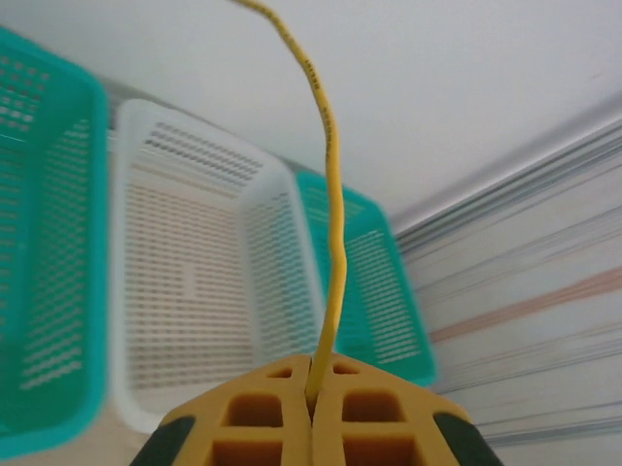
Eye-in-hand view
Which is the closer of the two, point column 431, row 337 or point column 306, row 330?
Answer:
point column 306, row 330
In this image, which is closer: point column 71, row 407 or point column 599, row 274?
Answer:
point column 71, row 407
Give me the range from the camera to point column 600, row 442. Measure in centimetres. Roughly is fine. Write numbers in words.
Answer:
sixty-five centimetres
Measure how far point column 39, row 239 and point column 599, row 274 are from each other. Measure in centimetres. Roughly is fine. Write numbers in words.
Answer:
eighty-eight centimetres
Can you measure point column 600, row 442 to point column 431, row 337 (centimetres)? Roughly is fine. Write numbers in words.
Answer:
thirty-four centimetres
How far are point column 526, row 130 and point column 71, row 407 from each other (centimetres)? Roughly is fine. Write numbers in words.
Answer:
eighty-six centimetres
